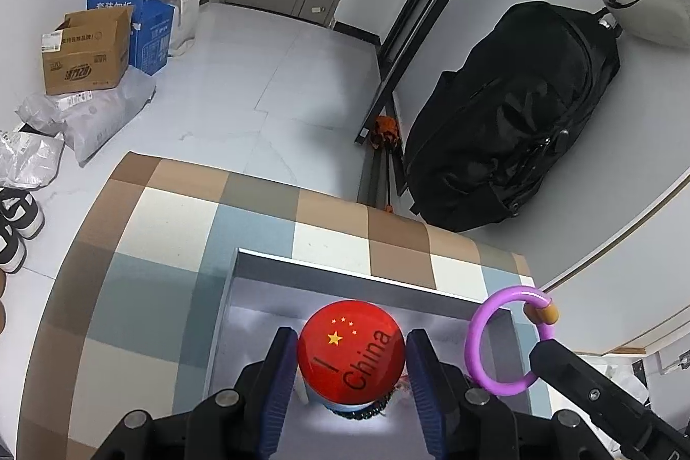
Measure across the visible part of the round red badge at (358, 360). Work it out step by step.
True size ≈ 4.2 cm
Edge pixels: (301, 332), (398, 380)
Size in pixels = √((398 - 301)² + (380 - 332)²) = 108 px
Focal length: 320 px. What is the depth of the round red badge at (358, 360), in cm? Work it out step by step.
Depth = focal length × true size / size in pixels = 320 × 4.2 / 108 = 12.4 cm
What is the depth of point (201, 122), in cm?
87.0
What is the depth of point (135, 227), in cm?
18.8
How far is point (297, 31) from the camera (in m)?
1.619
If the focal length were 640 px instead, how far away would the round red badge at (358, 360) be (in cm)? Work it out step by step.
Depth = focal length × true size / size in pixels = 640 × 4.2 / 108 = 24.9 cm
